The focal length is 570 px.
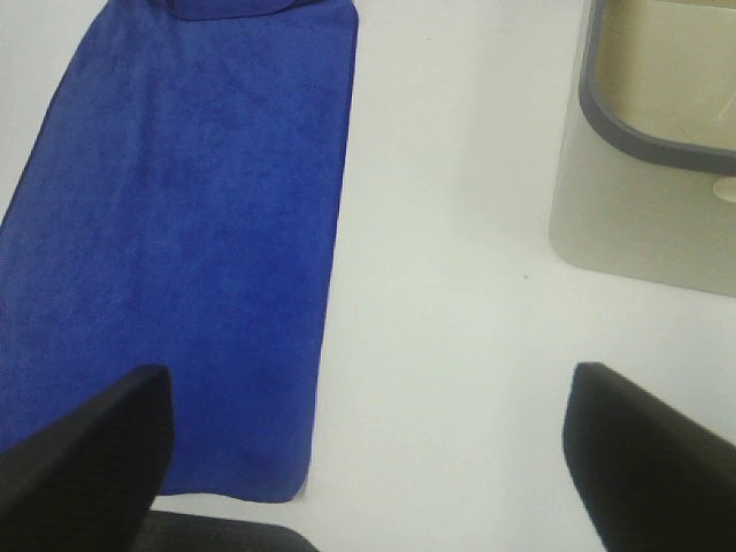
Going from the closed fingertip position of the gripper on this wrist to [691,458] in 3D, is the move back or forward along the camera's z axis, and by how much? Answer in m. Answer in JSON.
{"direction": "back", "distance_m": 0.039}

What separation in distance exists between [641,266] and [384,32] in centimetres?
35.5

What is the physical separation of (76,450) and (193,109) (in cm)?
54.9

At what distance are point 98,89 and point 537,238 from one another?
47.0 centimetres

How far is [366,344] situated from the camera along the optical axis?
0.481m

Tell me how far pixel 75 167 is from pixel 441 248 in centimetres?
36.7

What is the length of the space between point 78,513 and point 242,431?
39.1 centimetres

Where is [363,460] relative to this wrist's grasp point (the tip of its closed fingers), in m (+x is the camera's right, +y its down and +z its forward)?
(-0.003, 0.127, 0.326)

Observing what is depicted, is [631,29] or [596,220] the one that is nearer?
[596,220]

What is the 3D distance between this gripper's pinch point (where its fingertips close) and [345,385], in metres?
0.357

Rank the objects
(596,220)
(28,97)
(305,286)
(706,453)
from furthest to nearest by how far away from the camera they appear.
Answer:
(28,97), (305,286), (596,220), (706,453)

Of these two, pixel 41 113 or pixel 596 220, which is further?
pixel 41 113

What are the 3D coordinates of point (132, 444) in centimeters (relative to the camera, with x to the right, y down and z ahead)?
(-4.1, 3.3, 10.0)

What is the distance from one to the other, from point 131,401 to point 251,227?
438 mm

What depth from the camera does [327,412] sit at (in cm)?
46.2

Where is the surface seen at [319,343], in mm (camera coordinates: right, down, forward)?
(-41, 73, 483)

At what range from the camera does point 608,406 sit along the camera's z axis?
0.102m

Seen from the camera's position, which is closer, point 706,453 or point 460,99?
point 706,453

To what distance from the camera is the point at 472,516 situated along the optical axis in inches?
16.71

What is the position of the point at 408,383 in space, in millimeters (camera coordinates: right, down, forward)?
(33, 103, 466)

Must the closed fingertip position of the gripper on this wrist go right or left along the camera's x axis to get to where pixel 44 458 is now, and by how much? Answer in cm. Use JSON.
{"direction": "left", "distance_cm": 4.5}

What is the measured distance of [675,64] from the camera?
0.573 m

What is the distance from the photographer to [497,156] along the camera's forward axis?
21.39 inches

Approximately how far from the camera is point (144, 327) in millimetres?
499

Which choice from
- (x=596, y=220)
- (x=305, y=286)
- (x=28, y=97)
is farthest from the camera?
(x=28, y=97)

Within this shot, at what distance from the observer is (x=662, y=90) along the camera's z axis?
1.852 ft

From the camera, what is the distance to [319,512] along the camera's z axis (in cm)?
43.5
